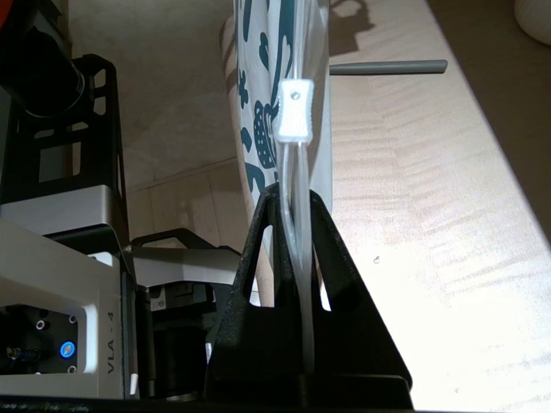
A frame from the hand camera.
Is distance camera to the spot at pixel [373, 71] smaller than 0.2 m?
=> Nope.
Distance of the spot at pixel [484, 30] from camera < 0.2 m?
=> Nope.
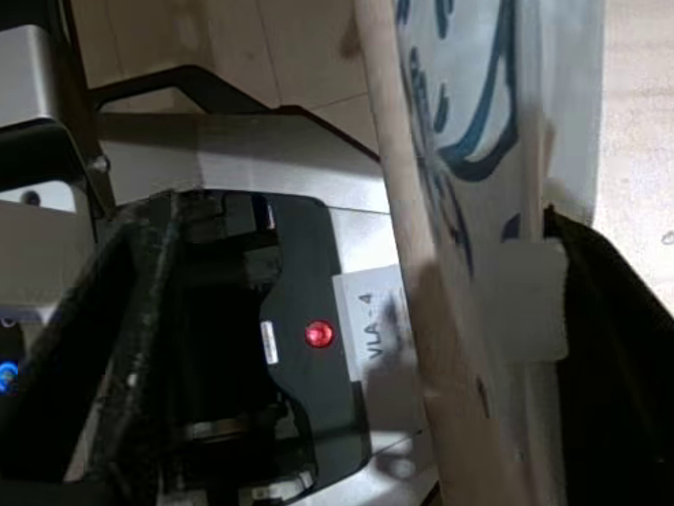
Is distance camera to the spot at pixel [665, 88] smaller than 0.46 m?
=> Yep.
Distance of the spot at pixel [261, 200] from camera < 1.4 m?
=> Yep.
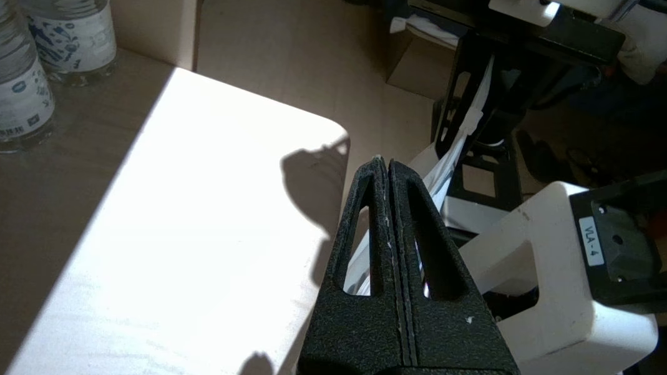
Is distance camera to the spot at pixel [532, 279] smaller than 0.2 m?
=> Nope.
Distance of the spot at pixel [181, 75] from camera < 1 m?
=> Yep.
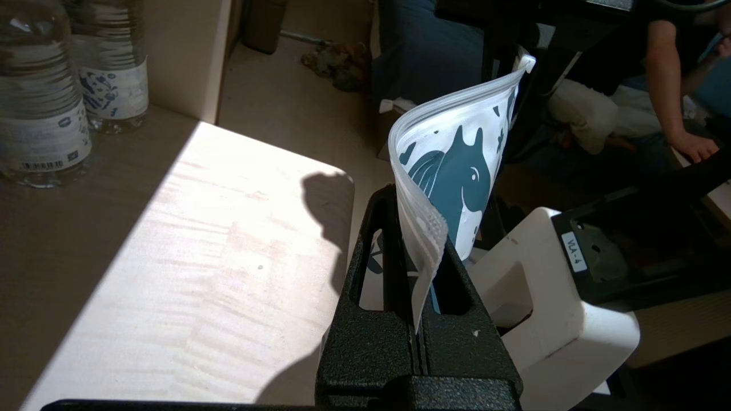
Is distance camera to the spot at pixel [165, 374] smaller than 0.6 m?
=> Yep.
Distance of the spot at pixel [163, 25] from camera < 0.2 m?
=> Nope.
